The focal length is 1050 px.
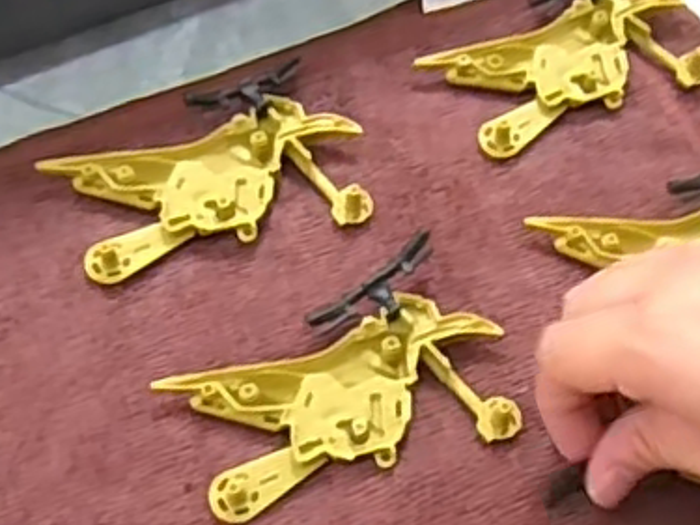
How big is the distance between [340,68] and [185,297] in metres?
0.110

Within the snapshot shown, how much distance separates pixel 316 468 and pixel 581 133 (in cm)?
16.3

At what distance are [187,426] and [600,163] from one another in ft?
0.579

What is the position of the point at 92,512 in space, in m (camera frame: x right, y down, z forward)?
(-0.077, 0.075, 0.314)

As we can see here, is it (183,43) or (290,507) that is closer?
(290,507)

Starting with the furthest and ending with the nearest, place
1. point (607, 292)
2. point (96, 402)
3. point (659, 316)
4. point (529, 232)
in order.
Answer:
1. point (529, 232)
2. point (96, 402)
3. point (607, 292)
4. point (659, 316)

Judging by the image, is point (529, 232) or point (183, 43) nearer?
point (529, 232)

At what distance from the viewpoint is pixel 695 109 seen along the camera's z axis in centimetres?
40.0

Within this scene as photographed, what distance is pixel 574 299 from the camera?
1.003ft

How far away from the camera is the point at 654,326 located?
0.260 metres

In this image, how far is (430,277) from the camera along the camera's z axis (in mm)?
354

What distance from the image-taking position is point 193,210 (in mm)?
358

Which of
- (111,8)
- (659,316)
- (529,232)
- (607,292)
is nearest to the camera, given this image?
(659,316)

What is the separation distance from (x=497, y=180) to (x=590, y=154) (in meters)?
0.037

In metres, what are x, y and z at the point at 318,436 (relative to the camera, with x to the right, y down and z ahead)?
(-0.010, 0.053, 0.320)

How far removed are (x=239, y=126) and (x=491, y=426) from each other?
0.138 metres

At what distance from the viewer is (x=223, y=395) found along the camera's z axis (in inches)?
12.90

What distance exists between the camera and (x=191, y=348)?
0.343m

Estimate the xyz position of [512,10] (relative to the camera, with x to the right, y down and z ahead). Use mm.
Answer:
(65, -101, 419)

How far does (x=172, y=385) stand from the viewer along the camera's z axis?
328mm

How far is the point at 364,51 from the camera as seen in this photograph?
0.403m

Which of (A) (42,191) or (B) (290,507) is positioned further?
(A) (42,191)

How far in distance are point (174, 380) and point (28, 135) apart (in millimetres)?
118
